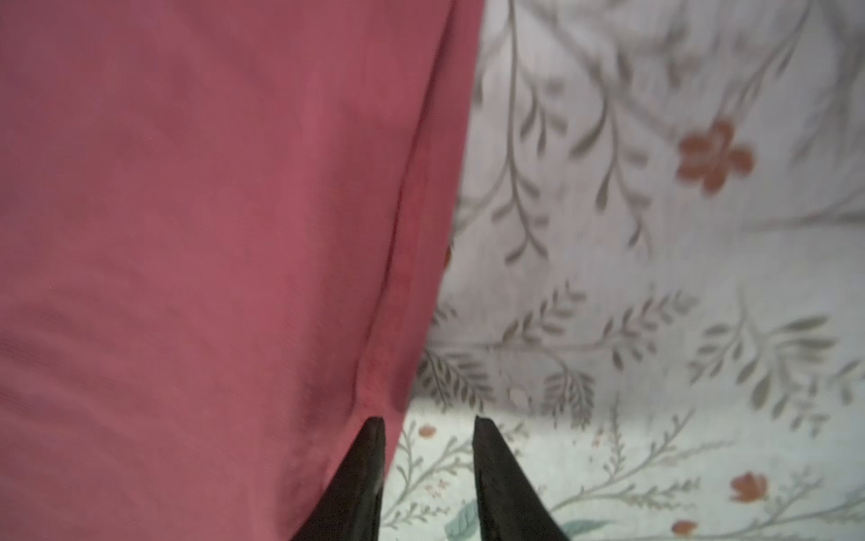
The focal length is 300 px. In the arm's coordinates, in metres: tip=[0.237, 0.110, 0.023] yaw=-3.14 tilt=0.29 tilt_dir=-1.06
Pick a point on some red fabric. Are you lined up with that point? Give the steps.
Red fabric: at (232, 143)
Going straight down, the gripper lands at: (432, 403)
Offset right in the picture ≈ -0.060 m
Offset up in the picture ≈ 0.082 m
Picture right, in the arm's axes = (cos(yaw), sin(yaw)) = (cos(-3.14), sin(-3.14)) = (-1.000, -0.002)
Picture up, in the arm's axes = (-sin(yaw), cos(yaw)) = (0.002, -1.000)
Move = offset right × picture right + offset up × picture up = -0.060 × (-1.000, -0.002) + 0.082 × (0.002, -1.000) = (0.060, -0.082) m
New position = tip + move = (0.237, 0.110) + (0.060, -0.082) = (0.297, 0.028) m
Length of the move = √(0.060² + (-0.082)²) = 0.102 m
Lined up (within 0.02 m)? 0.102 ≥ 0.02, so no
